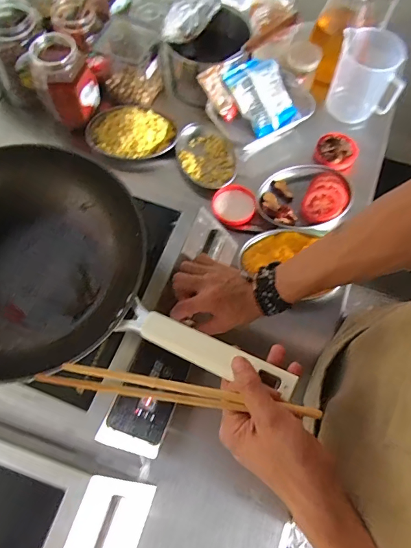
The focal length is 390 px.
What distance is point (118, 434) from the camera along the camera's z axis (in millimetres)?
507

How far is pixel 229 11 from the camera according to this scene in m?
0.799

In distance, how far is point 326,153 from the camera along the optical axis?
787mm

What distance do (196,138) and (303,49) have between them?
11.49 inches

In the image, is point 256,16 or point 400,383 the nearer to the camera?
point 400,383

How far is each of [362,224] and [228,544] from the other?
497 millimetres

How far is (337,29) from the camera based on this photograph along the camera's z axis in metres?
0.825

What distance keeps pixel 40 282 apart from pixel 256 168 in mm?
569

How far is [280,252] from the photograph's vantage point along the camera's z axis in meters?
0.689

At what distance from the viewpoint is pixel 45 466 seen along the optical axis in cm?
45.5

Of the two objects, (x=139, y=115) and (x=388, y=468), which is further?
(x=139, y=115)

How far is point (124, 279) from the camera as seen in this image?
0.511 m

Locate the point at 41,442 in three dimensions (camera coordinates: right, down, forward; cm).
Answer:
(-23.3, 24.0, 56.1)

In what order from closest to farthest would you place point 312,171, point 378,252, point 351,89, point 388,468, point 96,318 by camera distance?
point 388,468 → point 378,252 → point 96,318 → point 312,171 → point 351,89

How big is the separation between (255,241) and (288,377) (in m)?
0.374

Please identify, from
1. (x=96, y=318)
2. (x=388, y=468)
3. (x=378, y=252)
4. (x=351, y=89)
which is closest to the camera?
(x=388, y=468)

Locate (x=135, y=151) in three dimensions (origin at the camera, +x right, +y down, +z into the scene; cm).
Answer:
(-13.8, -24.1, 77.5)

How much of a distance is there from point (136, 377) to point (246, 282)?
0.223 m

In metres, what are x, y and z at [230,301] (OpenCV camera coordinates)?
(0.033, 0.036, 0.520)

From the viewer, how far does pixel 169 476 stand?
60.0 cm

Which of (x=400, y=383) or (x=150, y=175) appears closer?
(x=400, y=383)

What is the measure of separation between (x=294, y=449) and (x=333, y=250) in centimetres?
21.5

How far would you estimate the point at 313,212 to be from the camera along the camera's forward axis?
2.389 feet
